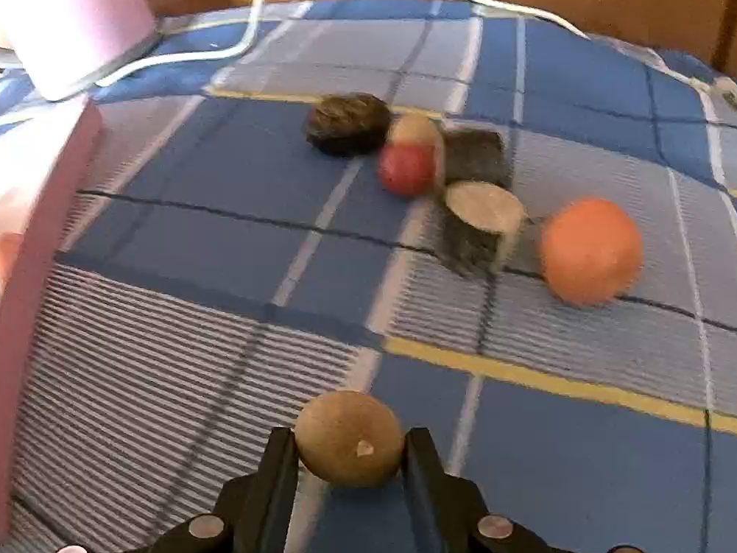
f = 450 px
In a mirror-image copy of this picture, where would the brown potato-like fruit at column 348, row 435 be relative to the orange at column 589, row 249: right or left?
right
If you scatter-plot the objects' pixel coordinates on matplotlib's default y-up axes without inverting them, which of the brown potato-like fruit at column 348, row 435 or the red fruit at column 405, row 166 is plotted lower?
the red fruit
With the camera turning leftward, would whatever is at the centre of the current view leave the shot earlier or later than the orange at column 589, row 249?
later
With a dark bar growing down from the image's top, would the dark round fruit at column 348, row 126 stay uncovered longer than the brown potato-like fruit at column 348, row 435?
no
